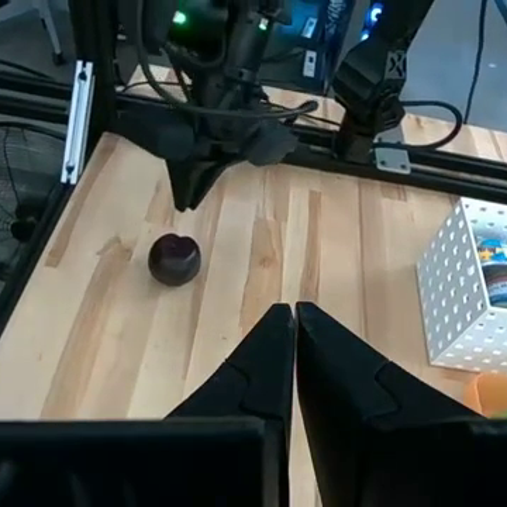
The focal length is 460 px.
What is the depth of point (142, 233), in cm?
55.5
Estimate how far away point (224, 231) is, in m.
0.575
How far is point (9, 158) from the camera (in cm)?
105.9
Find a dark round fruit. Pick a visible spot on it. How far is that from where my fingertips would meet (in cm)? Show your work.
Where the fingertips would meet: pixel (302, 330), depth ~ 10.9 cm
Dark round fruit: pixel (173, 255), depth ~ 48.5 cm
Ahead = object depth - fingertip depth = 48.5 - 10.9 = 37.6 cm
Right of the fingertips ~ -9.9 cm
Down from the fingertips ~ -1.5 cm
Straight-line distance = sqrt(ahead**2 + right**2 + down**2) = sqrt(37.6**2 + (-9.9)**2 + (-1.5)**2) = 38.9 cm
